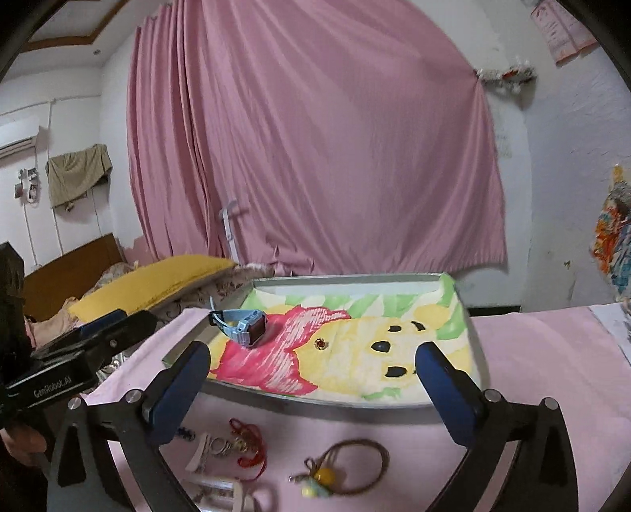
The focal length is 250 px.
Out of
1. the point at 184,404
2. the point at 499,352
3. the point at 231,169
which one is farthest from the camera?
the point at 231,169

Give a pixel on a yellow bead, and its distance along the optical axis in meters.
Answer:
(324, 477), 0.121 meters

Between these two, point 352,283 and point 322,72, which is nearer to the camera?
point 352,283

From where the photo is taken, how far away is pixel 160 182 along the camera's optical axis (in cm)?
149.4

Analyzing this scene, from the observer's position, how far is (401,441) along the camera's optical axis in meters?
0.15

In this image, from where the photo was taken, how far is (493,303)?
1.15 metres

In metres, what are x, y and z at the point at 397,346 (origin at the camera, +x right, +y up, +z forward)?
(0.097, -0.105, 0.264)

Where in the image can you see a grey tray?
[336, 407]

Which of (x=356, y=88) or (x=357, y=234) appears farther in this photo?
(x=357, y=234)

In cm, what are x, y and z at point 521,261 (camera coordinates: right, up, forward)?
(114.8, -0.4, 101.2)

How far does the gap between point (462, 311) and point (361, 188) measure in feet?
3.27

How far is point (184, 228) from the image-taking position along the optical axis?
1.57 metres

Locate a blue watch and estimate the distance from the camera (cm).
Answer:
[245, 329], 29.0 cm

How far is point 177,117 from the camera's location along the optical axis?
3.975ft

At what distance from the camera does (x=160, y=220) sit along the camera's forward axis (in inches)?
64.09

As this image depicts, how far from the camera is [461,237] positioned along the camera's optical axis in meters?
1.07

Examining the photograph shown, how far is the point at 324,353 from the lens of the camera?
0.911 feet

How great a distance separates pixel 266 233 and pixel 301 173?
403mm

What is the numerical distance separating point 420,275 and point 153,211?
194.4 centimetres

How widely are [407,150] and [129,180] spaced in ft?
7.08
